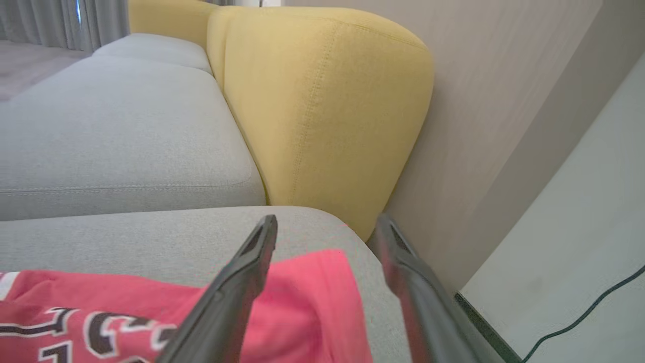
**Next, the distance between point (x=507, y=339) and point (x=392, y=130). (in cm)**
Roughly 62.7cm

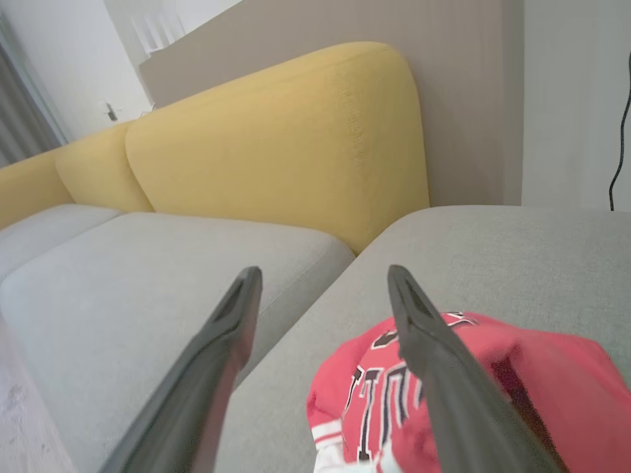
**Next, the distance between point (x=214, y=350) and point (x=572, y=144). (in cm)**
Roughly 108.2cm

